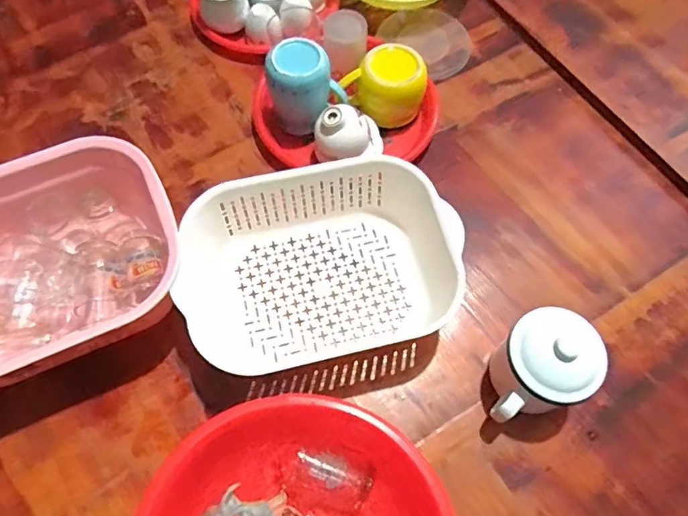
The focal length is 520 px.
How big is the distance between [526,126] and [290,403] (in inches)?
20.31

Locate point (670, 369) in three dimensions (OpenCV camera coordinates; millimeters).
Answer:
(374, 128, 591)

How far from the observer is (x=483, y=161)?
709mm

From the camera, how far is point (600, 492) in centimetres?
54.2

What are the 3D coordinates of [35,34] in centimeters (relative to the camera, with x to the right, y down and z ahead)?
(-48.2, -35.0, 80.8)

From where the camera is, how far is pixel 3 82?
2.533ft

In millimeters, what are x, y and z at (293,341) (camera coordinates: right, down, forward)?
(-59, 98, 606)

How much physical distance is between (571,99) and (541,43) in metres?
0.109

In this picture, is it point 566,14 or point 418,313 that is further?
point 566,14

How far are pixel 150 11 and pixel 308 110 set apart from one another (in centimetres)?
36.7

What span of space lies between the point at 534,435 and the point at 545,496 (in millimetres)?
61

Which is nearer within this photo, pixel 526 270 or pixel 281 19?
pixel 526 270

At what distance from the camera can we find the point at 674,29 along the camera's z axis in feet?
2.638

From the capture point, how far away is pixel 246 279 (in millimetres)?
637

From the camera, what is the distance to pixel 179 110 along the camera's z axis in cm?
74.5

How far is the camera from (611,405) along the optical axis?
22.59 inches

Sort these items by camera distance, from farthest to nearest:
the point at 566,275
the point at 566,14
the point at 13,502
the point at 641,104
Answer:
the point at 566,14, the point at 641,104, the point at 566,275, the point at 13,502

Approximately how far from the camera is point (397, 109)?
0.708 metres

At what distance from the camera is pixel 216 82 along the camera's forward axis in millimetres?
772

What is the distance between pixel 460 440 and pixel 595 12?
2.276ft

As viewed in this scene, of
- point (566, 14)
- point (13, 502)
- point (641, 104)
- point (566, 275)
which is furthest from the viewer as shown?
point (566, 14)

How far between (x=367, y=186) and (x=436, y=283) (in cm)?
14.6

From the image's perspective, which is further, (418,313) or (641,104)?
(641,104)
